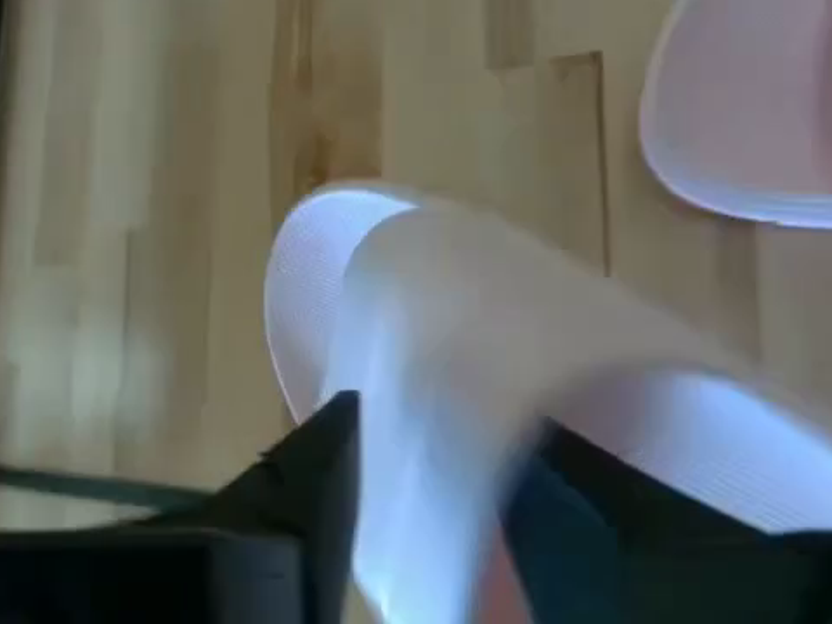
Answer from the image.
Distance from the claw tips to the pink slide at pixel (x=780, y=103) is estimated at 16 centimetres.
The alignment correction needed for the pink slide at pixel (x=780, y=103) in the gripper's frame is 12 centimetres right and 6 centimetres up.
